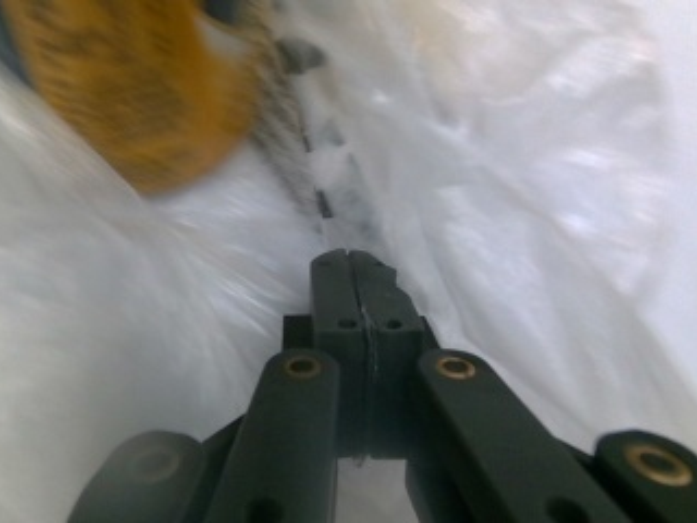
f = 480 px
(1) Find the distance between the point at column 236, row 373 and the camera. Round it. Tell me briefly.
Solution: About 4 inches.
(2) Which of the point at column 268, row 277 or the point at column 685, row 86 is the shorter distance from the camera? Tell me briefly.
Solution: The closer one is the point at column 268, row 277.
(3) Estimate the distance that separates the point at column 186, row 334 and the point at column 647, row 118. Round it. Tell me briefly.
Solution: I'd say 6 inches.
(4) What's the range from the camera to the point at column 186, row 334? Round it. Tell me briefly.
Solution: Maybe 4 inches.
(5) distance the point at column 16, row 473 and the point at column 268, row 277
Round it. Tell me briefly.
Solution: Looks like 2 inches.
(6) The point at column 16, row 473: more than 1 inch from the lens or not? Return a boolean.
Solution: True
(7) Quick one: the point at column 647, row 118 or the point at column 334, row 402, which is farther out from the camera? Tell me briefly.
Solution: The point at column 647, row 118, by depth.
